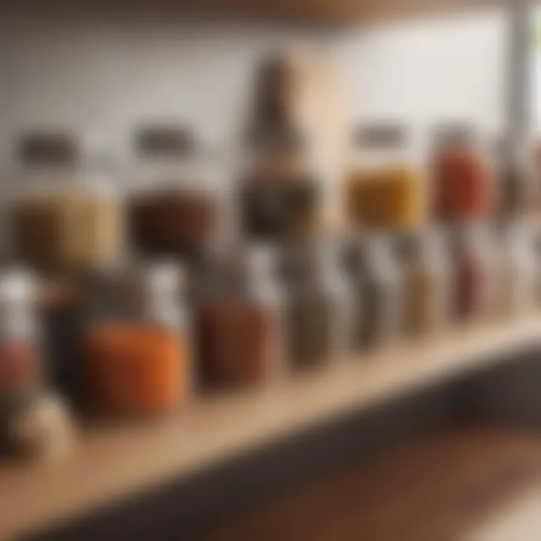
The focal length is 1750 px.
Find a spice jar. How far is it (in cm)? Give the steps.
Location: (140, 344)
Endpoints: (126, 415), (153, 264)
Size in the image = √((153 − 126)² + (415 − 264)²) = 153 px
Actual size ≈ 13.0 cm
Distance = focal length × actual size / size in the image = 1750 × 13.0 / 153 = 148.7 cm
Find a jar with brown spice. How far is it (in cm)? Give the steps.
Location: (240, 321)
Endpoints: (234, 385), (247, 249)
Size in the image = √((247 − 234)² + (385 − 249)²) = 137 px
Actual size ≈ 12.3 cm
Distance = focal length × actual size / size in the image = 1750 × 12.3 / 137 = 157.1 cm
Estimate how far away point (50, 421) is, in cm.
137.2
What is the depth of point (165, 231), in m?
1.557
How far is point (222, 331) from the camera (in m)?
1.558
